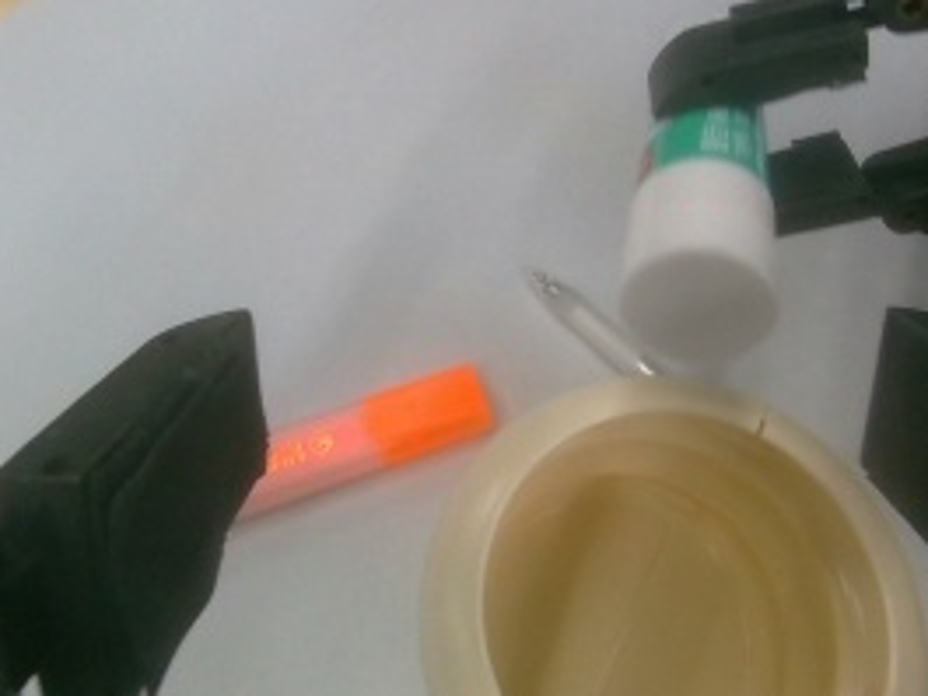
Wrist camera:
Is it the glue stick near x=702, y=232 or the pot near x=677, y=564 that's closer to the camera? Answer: glue stick
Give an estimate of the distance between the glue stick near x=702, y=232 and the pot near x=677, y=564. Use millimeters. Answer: 134
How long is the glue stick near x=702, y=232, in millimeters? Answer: 55
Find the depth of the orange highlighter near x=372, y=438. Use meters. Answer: 0.248
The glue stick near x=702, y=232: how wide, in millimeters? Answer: 29
